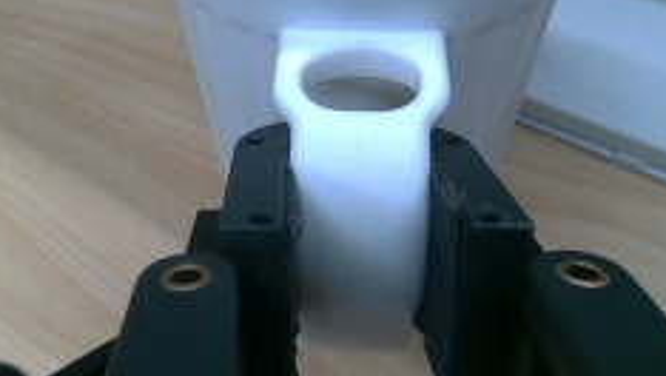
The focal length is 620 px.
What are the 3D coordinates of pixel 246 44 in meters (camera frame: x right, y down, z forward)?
(-0.016, -0.026, 0.108)

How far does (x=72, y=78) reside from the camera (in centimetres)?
23.8

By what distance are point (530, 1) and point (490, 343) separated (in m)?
0.057

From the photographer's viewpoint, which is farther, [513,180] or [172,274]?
[513,180]

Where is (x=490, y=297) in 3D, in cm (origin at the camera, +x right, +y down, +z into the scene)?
(1.8, 1.3, 7.5)

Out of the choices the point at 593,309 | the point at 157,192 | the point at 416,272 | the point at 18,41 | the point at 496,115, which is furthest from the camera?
the point at 18,41

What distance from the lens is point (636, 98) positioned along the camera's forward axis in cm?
21.3

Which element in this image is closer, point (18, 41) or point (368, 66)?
point (368, 66)

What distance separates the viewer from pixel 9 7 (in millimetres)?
257

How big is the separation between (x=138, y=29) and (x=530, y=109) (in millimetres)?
159

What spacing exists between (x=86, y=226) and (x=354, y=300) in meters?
0.149

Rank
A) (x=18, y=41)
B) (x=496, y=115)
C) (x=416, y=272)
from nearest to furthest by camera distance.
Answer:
(x=416, y=272) < (x=496, y=115) < (x=18, y=41)

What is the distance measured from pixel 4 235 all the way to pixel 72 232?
2.4cm

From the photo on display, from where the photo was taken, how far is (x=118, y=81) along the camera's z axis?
23.7cm

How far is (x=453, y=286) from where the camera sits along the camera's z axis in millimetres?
76

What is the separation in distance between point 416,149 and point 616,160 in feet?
0.518

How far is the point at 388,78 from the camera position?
10.0 centimetres

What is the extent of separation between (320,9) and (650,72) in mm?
168

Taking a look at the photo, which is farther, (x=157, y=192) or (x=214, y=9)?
(x=157, y=192)

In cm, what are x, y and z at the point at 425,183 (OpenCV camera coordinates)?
(1.2, -0.1, 8.3)

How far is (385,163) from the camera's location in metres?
0.082

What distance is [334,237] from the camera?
83mm

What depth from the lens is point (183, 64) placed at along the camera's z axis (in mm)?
241
